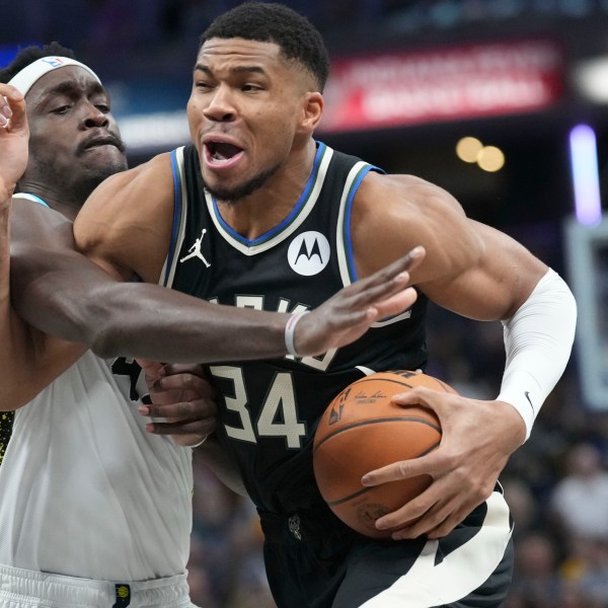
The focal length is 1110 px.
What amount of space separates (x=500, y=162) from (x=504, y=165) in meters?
0.08

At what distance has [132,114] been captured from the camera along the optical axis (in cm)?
1050

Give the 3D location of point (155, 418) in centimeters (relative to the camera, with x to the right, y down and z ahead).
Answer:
(-45, 35, 337)

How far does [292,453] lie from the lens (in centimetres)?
330

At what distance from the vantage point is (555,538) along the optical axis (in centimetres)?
847

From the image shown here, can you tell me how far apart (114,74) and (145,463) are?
7563 mm

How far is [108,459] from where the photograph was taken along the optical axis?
349cm

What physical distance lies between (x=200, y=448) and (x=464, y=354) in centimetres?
744

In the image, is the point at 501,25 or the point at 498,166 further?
the point at 498,166

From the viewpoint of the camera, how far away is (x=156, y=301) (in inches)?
116

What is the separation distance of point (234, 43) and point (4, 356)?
111cm

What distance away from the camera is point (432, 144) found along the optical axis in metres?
12.9

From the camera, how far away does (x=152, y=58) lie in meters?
10.5

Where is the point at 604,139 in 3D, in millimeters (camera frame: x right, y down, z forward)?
(3300, -1808, 12188)

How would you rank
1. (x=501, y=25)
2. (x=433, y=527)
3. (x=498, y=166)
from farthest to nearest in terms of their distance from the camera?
(x=498, y=166) → (x=501, y=25) → (x=433, y=527)

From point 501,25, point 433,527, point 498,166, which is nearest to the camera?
point 433,527

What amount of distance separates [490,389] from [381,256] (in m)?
7.47

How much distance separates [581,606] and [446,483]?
4.97 metres

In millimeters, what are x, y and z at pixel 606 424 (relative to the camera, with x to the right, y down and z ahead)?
(2647, 1051, 9711)

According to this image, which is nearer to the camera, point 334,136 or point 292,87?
point 292,87

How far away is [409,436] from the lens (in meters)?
2.94

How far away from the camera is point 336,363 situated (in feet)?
10.8
